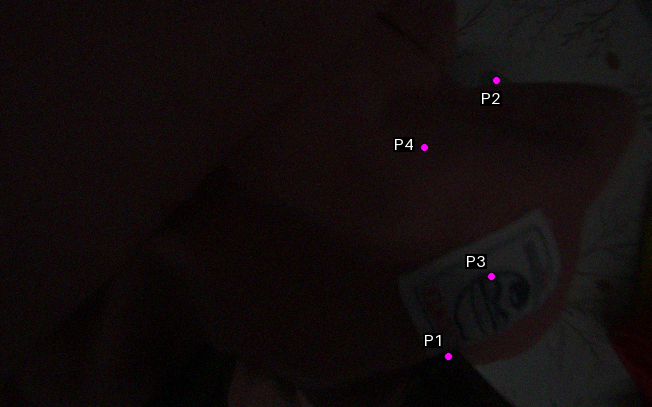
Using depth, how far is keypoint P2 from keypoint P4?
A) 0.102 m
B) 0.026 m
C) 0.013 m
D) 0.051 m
A
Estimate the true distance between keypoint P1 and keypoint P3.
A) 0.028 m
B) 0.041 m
A
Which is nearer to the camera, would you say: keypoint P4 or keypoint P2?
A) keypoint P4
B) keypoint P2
A
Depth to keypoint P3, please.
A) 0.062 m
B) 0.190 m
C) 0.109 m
A
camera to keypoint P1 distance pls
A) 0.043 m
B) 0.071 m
B
